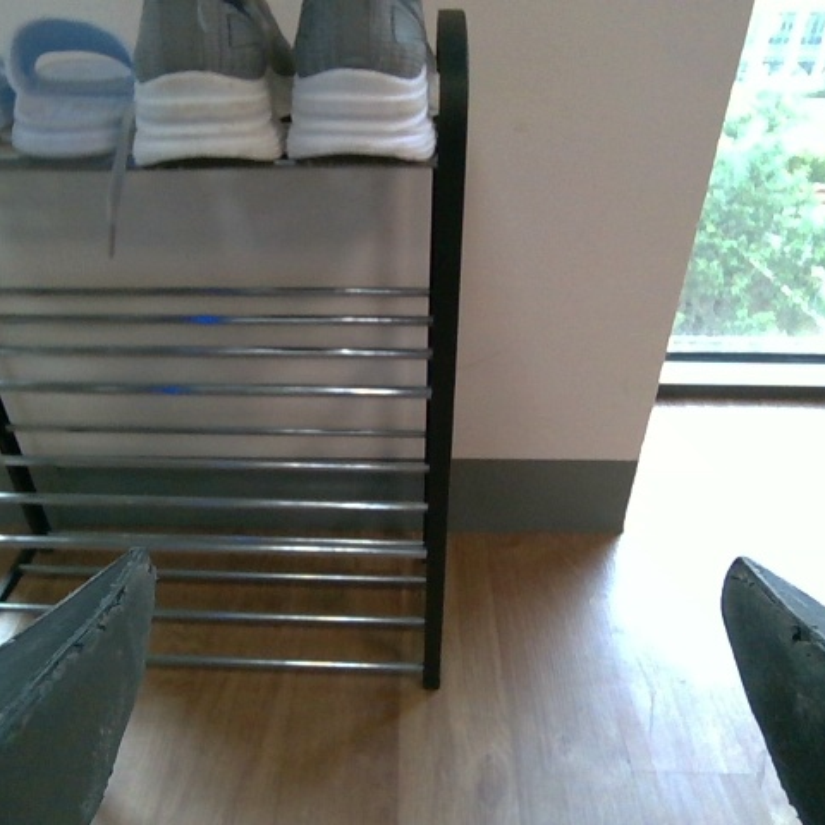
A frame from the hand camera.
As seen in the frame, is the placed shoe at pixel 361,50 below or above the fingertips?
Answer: above
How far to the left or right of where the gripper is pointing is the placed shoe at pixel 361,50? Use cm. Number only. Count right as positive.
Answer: -2.1
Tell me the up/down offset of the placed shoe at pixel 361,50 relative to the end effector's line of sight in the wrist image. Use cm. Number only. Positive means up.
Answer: 5.9
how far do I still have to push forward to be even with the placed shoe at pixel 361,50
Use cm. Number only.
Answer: 34.3
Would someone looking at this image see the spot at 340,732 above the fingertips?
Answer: no
